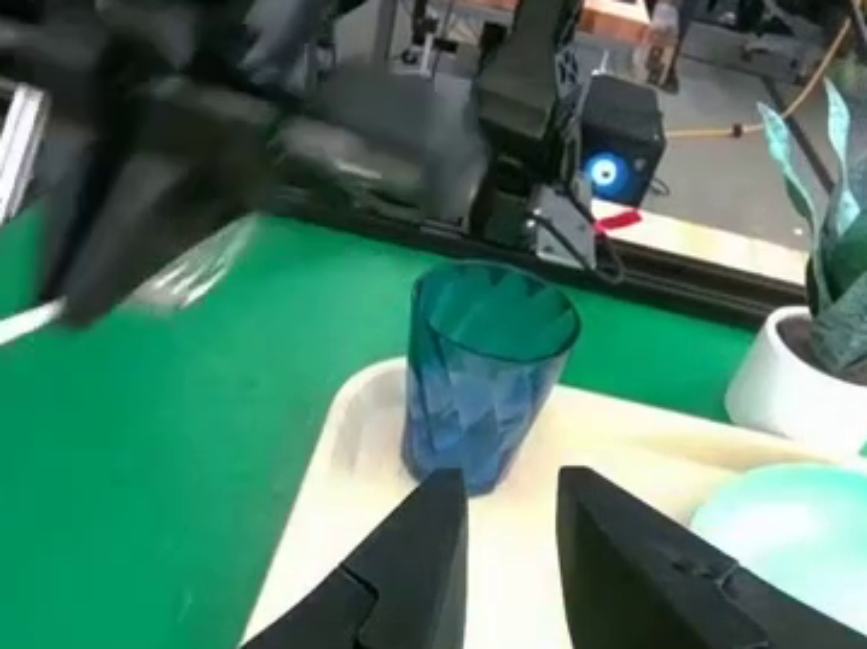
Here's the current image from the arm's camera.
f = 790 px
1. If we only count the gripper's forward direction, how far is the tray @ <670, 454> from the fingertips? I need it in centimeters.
Around 37.8 cm to go.
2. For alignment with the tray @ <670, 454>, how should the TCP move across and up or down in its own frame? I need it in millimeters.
It's 132 mm to the right and 176 mm down.
